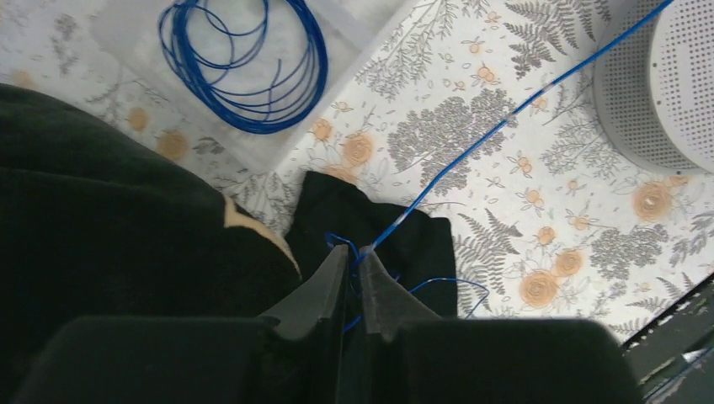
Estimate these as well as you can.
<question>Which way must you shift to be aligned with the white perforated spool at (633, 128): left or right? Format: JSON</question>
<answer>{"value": "right"}</answer>
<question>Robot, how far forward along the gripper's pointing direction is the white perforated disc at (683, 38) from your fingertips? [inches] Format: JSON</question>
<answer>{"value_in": 8.0}</answer>
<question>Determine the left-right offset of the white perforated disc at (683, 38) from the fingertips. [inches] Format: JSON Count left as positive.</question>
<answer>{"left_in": -10.2}</answer>
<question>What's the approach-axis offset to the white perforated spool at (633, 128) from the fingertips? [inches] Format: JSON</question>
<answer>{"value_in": 7.0}</answer>
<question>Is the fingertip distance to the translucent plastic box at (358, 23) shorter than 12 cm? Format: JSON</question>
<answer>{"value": false}</answer>
